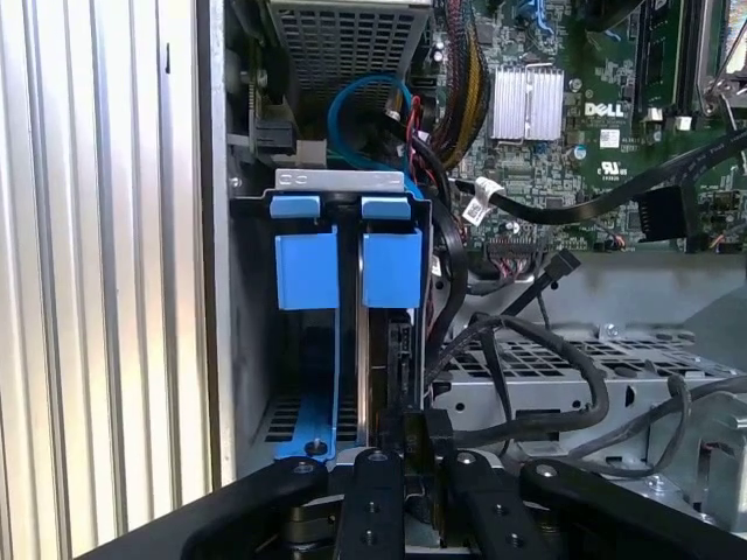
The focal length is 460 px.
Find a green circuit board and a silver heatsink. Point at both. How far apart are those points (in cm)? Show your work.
Green circuit board: at (540, 174), depth ≈ 29.8 cm
Silver heatsink: at (528, 93), depth ≈ 28.3 cm
Offset across the image ≈ 4.8 cm
Depth offset = 29.8 - 28.3 = 1.5 cm
Total distance = sqrt(offset across the image^2 + depth offset^2) = sqrt(4.8^2 + 1.5^2) = 5.0 cm
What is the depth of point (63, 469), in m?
0.317
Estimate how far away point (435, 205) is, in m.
0.205
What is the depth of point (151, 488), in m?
0.322
